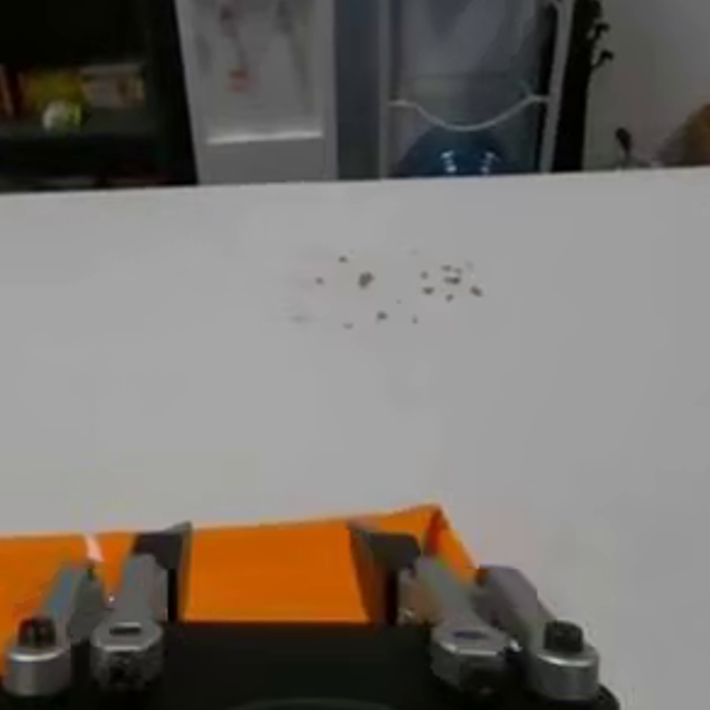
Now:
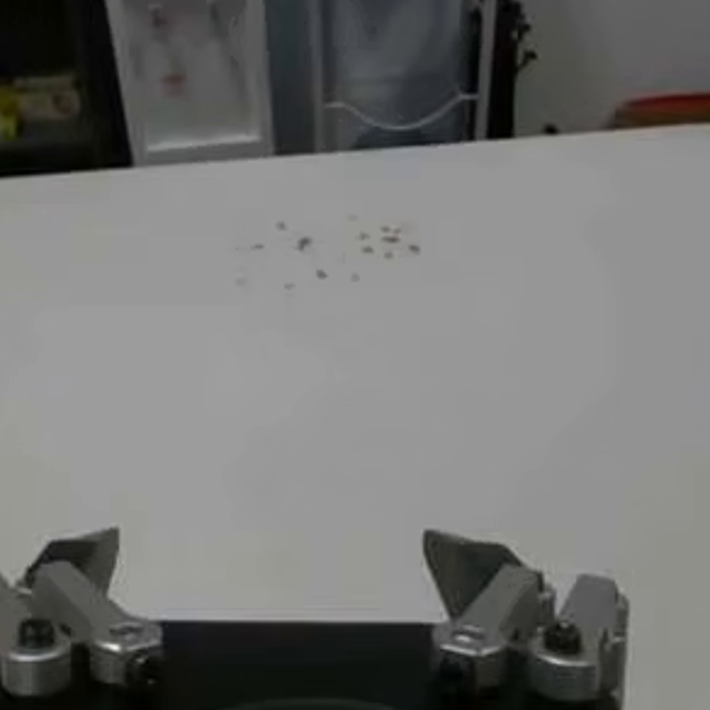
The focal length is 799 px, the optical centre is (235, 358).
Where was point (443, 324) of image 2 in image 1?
[500, 376]
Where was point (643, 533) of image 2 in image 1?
[690, 618]
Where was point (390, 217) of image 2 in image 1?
[452, 256]
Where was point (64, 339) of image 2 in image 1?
[126, 369]
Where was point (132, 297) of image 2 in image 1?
[193, 328]
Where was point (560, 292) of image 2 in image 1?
[621, 348]
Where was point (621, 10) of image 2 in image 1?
[705, 11]
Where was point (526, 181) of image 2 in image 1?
[593, 220]
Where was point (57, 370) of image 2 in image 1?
[118, 402]
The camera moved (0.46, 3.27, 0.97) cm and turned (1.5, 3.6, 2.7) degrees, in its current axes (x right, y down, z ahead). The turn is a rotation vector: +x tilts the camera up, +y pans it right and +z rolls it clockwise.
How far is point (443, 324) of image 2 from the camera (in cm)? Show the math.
Match in image 1: (500, 376)
Lens distortion: small
Without the rotation = (500, 376) rotated by (-1.5, -3.6, -2.7) degrees = (447, 385)
Disparity in y = 385 - 324 = 61 px
Pixels from centre = 385 - 358 = 27 px
Depth = (focal length * move down - pixels from centre * move ahead) / disparity = (799 * 3.27 - 27 * 0.97) / 61 = (2612.73 - 26.19) / 61 = 2586.54 / 61 = 42.4 cm
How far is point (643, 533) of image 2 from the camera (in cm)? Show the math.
Match in image 1: (690, 618)
Lens distortion: small
Without the rotation = (690, 618) rotated by (-1.5, -3.6, -2.7) degrees = (641, 612)
Disparity in y = 612 - 533 = 79 px
Pixels from centre = 612 - 358 = 254 px
Depth = (focal length * move down - pixels from centre * move ahead) / disparity = (799 * 3.27 - 254 * 0.97) / 79 = (2612.73 - 246.38) / 79 = 2366.35 / 79 = 30.0 cm
